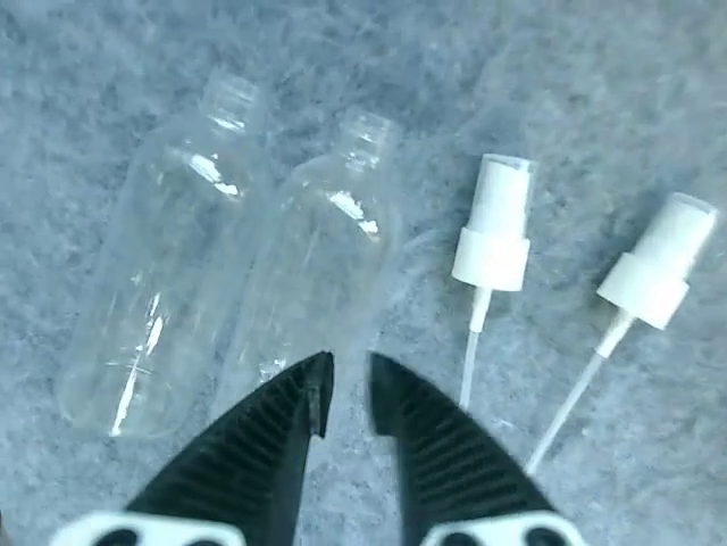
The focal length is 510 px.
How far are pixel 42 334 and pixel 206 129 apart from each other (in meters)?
0.096

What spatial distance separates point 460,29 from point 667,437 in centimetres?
16.3

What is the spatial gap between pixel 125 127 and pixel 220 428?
0.402 ft

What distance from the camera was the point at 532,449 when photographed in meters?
0.193

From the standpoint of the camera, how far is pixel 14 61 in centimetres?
16.6

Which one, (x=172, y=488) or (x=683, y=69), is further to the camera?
(x=683, y=69)

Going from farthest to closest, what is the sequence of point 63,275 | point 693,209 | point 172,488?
point 63,275
point 693,209
point 172,488

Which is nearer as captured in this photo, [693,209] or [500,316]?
[693,209]

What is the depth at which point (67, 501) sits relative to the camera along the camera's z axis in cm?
19.9

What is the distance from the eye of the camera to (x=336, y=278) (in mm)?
179

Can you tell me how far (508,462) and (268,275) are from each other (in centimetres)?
10.9

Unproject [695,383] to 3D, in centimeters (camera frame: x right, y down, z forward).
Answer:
(11.6, 4.0, 18.7)

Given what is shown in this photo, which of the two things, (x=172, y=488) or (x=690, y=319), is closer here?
(x=172, y=488)

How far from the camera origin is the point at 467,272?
16.2cm

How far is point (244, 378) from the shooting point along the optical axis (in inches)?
7.38

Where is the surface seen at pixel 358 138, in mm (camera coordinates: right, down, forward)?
(-6, -45, 170)

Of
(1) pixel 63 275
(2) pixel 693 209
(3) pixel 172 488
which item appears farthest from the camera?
(1) pixel 63 275

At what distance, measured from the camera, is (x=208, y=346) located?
7.29 inches

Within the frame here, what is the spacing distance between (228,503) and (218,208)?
11.8cm

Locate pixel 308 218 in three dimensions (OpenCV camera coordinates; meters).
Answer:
(-0.024, -0.019, 0.175)

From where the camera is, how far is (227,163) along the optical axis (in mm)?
172

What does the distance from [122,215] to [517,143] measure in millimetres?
136

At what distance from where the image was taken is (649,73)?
0.543 ft
